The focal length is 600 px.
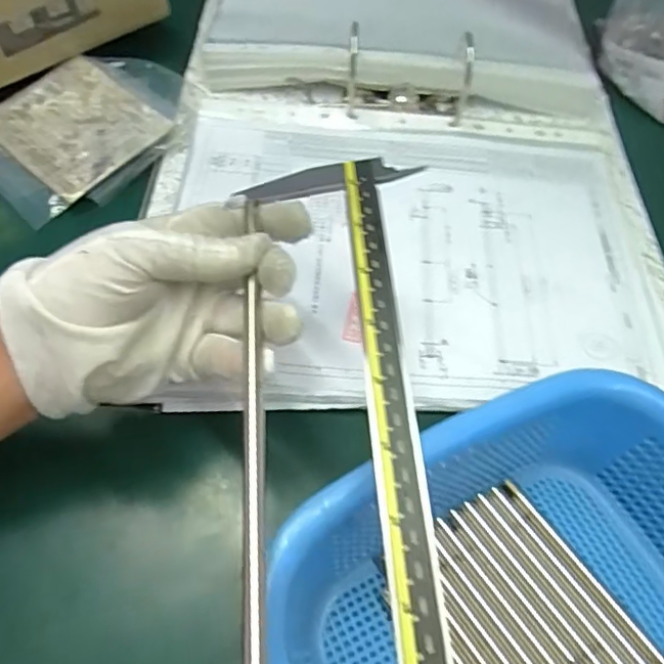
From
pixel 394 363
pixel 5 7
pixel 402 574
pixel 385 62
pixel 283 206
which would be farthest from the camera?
pixel 385 62

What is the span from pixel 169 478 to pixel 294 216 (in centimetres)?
15.5

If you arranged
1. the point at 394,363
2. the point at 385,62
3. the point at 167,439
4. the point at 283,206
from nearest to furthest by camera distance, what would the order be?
1. the point at 394,363
2. the point at 283,206
3. the point at 167,439
4. the point at 385,62

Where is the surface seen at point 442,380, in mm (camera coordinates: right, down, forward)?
(62, 26, 332)

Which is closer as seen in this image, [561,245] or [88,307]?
[88,307]

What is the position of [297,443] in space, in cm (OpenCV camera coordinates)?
(-1.8, 5.9, 32.8)

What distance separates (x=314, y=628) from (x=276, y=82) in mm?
364

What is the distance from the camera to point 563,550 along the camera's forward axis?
0.950ft

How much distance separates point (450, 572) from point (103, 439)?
0.609ft

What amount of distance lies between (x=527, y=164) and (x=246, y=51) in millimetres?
222

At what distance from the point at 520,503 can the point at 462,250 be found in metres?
0.159

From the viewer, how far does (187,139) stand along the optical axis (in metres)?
0.416

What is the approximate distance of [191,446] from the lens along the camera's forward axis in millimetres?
327

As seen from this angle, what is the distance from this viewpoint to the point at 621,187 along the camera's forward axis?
41.6 cm

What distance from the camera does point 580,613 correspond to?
0.277 m

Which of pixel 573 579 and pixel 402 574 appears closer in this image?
pixel 402 574

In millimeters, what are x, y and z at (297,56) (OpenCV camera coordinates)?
(-26, -205, 431)

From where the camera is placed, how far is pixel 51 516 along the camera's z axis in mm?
312

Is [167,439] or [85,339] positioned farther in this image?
[167,439]

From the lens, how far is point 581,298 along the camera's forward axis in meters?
0.360

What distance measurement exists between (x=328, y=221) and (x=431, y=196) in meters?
0.074

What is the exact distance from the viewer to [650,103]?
45.3 cm

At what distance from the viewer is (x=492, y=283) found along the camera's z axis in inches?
14.46
